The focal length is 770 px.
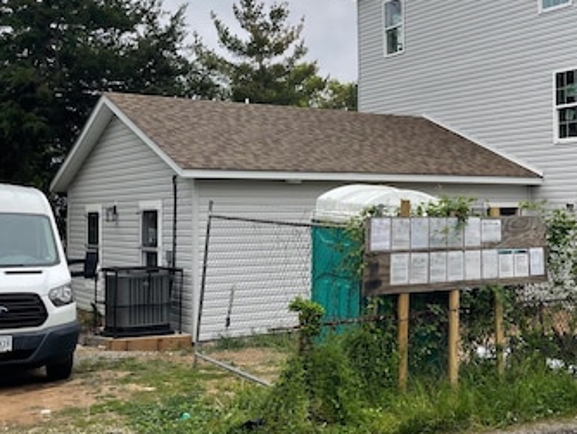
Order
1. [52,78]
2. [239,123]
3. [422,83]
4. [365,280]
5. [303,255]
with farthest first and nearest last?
[52,78] → [422,83] → [239,123] → [303,255] → [365,280]

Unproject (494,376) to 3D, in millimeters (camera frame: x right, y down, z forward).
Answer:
(1860, 1434, 6896)

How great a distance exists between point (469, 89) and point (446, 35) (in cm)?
148

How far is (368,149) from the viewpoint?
47.9 feet

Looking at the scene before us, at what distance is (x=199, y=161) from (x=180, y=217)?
42.8 inches

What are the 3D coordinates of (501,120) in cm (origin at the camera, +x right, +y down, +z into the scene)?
(462, -209, 1631)

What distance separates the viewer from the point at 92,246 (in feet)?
54.1

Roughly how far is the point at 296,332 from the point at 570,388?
2.52 meters

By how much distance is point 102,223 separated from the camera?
15.8m

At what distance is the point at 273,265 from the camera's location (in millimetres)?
12992

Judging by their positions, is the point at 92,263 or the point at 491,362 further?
the point at 92,263

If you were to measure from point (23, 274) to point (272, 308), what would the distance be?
516cm

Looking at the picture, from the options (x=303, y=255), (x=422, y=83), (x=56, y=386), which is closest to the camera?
(x=56, y=386)

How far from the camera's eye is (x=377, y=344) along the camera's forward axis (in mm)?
6665

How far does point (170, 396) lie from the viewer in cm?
795

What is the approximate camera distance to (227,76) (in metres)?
36.7

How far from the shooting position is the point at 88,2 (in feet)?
82.7

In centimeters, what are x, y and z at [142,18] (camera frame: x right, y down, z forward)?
(-492, -676, 2666)

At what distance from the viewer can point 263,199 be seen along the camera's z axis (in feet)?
42.2

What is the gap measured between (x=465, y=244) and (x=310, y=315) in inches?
63.0

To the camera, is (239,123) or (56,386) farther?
(239,123)

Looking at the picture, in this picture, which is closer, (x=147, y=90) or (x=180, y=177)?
(x=180, y=177)

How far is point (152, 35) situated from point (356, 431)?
22.4m
